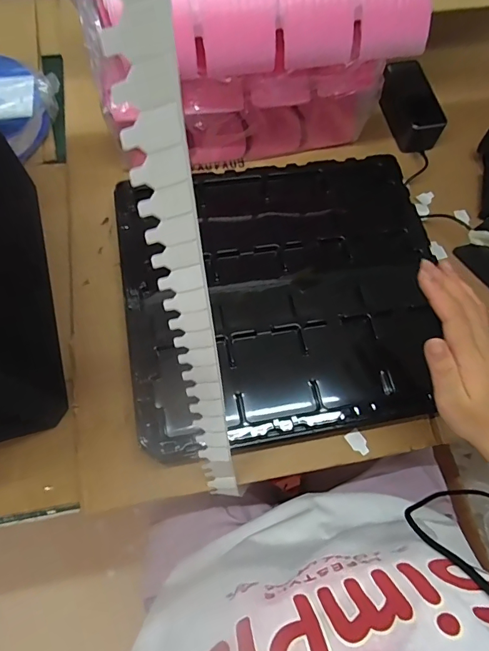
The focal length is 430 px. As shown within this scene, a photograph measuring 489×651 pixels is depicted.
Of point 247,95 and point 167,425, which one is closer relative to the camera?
point 167,425

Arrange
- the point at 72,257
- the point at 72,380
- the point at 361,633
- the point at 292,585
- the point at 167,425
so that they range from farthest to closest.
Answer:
the point at 72,257, the point at 72,380, the point at 167,425, the point at 292,585, the point at 361,633

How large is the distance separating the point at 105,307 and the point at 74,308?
0.121ft

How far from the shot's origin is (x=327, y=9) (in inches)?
16.70

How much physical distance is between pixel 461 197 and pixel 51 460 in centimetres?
64.3

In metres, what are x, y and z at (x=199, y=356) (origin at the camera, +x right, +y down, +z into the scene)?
(-0.035, 0.024, 0.331)

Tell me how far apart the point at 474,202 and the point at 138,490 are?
57.8 cm

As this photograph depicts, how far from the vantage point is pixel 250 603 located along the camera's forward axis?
306mm

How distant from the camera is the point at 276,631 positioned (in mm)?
264

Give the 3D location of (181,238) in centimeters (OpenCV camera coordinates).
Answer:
(-3.7, -5.0, 24.5)

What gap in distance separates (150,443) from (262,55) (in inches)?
16.25

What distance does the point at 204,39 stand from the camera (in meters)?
0.421

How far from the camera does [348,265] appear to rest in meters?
0.513

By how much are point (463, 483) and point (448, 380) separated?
0.485 meters

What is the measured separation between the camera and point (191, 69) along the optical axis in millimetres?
441

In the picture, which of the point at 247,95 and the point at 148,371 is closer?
the point at 148,371

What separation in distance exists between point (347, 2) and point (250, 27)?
0.101 meters

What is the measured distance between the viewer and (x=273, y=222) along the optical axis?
54.1 cm

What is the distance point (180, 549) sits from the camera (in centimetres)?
51.4

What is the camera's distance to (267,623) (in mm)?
273

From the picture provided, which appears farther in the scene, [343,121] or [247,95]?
[343,121]

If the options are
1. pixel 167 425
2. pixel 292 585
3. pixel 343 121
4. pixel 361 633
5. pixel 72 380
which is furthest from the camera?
pixel 343 121

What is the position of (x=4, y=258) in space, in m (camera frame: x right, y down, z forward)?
(-0.249, -0.069, 0.441)
